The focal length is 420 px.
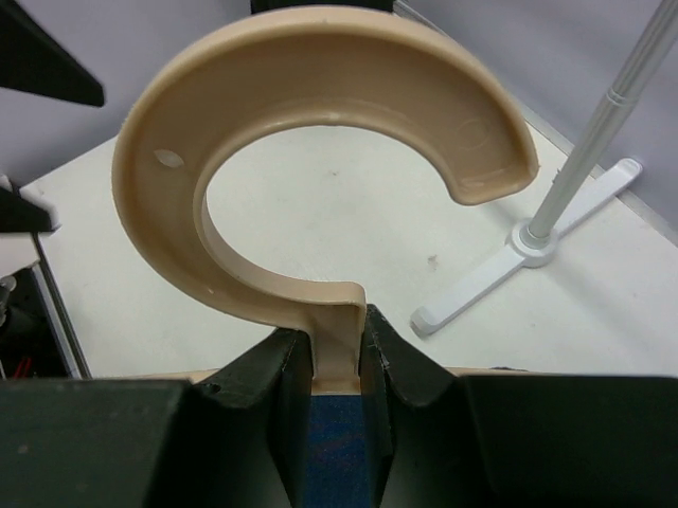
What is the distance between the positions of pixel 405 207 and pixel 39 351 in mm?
519

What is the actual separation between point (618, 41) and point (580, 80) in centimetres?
7.1

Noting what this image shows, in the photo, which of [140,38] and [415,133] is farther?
[140,38]

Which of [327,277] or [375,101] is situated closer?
[375,101]

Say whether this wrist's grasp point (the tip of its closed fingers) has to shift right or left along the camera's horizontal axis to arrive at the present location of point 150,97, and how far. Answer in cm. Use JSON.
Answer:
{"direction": "left", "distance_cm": 2.8}

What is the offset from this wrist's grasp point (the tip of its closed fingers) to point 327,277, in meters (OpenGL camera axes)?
(-0.010, -0.013, -0.398)

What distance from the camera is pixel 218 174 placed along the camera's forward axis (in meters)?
0.636

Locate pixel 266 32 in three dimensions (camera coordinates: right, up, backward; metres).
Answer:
(-0.010, 0.030, -0.057)

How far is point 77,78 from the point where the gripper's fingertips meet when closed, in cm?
17.0

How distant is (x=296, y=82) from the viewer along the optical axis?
6.5cm

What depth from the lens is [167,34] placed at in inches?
25.62

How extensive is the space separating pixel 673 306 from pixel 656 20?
37.4cm

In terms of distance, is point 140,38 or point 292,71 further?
point 140,38

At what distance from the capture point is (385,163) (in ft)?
2.024

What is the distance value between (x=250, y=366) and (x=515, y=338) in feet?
1.556

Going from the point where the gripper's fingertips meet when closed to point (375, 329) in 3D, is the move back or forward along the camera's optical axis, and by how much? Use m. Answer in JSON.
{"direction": "back", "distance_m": 0.038}

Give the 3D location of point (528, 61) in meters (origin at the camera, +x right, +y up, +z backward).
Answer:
(0.282, 0.279, -0.605)

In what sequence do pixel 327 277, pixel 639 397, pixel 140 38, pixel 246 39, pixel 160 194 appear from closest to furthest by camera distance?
pixel 639 397
pixel 246 39
pixel 160 194
pixel 327 277
pixel 140 38

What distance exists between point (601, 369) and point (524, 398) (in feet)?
1.761

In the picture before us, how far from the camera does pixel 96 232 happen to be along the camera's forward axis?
61.1cm

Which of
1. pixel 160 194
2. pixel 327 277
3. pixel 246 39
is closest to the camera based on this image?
pixel 246 39

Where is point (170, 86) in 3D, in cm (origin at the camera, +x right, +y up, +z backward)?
(-2.5, 2.5, -6.2)

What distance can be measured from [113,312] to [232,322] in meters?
0.165

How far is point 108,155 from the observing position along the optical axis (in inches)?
26.55

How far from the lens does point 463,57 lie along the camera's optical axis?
0.211 feet

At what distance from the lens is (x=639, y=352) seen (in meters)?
0.473

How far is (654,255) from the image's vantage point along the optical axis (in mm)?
520
